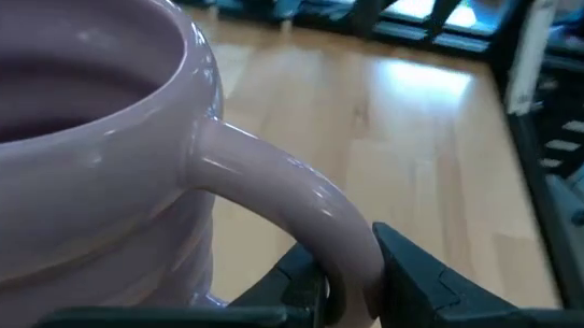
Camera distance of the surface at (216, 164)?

~66mm

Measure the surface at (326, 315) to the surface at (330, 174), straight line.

~265mm

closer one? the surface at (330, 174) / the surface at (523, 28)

the surface at (330, 174)

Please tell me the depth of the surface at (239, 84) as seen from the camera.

~432mm

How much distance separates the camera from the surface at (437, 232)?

~306mm

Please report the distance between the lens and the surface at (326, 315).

~81mm

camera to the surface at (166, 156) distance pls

~64mm

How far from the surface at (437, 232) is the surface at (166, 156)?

~295mm

